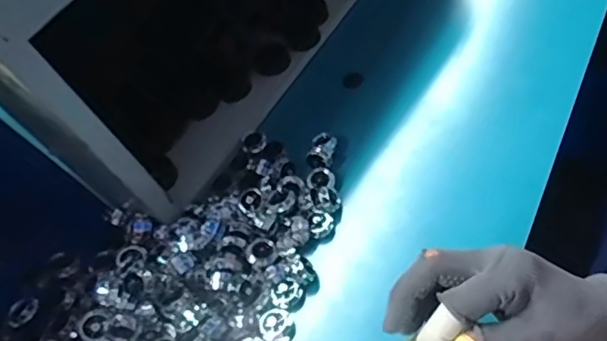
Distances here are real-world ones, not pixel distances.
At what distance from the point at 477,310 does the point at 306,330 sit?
18.6 cm

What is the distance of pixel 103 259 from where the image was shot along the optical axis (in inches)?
20.72

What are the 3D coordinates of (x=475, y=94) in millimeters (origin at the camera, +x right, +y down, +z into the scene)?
(180, -79, 551)

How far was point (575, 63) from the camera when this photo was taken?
1.658 ft

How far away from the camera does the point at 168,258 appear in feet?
1.593

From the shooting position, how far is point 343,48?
63.2 centimetres

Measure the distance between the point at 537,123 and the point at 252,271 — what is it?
0.294m

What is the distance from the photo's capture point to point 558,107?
0.491 m

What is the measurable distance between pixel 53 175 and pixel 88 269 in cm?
8.4

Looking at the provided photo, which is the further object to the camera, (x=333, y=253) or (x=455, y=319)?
(x=333, y=253)

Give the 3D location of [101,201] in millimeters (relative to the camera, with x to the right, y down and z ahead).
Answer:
(-173, 30, 542)

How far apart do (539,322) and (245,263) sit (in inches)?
9.83

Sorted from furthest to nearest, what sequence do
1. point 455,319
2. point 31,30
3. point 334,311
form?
1. point 334,311
2. point 31,30
3. point 455,319

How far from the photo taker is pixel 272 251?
477 mm

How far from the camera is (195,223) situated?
510mm

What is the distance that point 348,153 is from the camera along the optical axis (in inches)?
21.37

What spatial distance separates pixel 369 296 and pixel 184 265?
0.154m

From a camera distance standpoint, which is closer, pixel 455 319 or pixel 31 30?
pixel 455 319

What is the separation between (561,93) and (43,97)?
42.2 centimetres

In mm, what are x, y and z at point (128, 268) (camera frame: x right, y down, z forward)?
(-139, 83, 492)

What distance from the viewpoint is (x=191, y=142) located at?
0.589 meters

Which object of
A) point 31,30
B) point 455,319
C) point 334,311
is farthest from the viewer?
point 334,311
